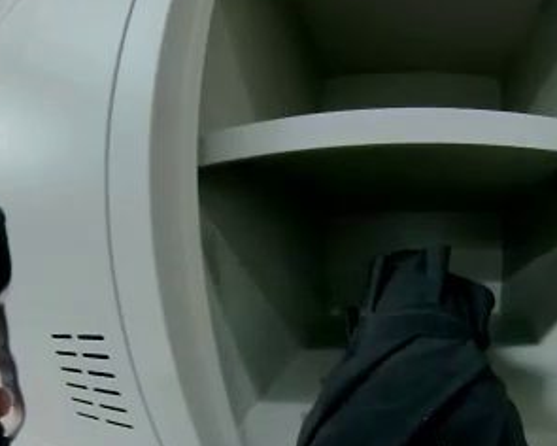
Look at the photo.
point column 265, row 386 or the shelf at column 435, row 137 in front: The shelf at column 435, row 137.
